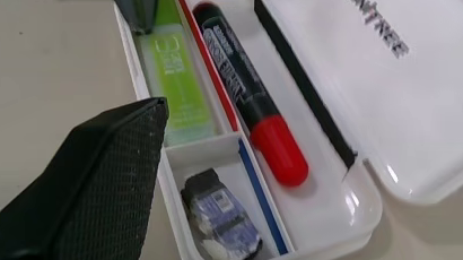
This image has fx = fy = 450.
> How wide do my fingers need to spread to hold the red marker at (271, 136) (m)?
0.017
